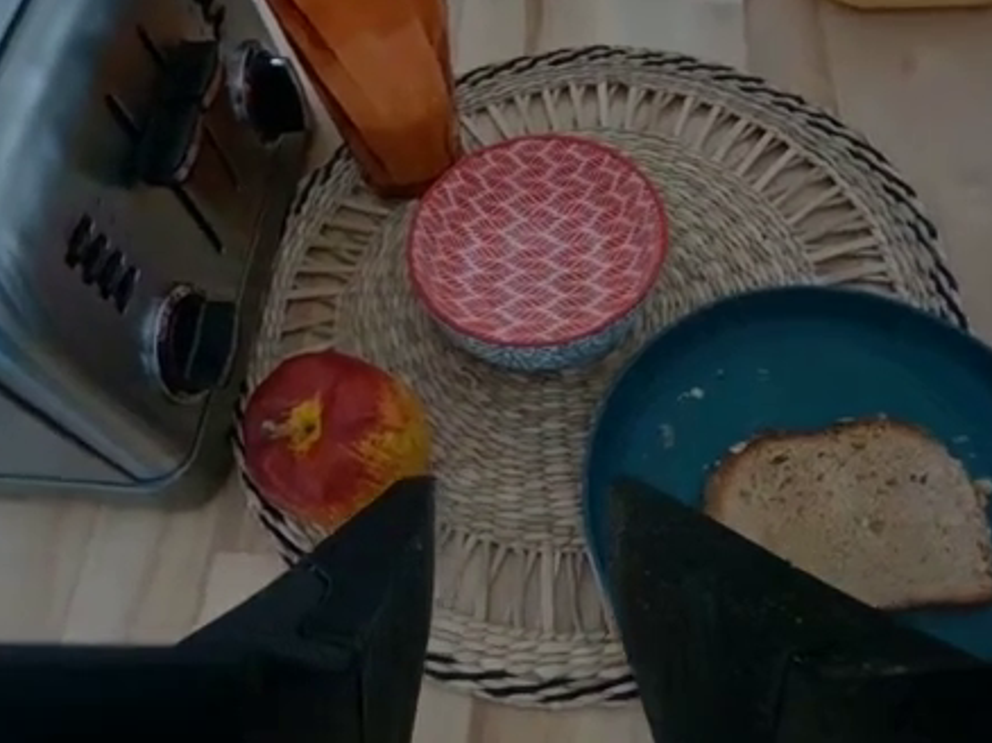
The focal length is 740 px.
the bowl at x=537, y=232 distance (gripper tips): 25.8 centimetres
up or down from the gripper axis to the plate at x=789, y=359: Down
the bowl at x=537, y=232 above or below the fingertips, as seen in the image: Above
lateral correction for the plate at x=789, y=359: Right
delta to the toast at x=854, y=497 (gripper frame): Right 15.6 centimetres, down 9.5 centimetres and forward 18.1 centimetres
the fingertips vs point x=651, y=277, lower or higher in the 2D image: Lower
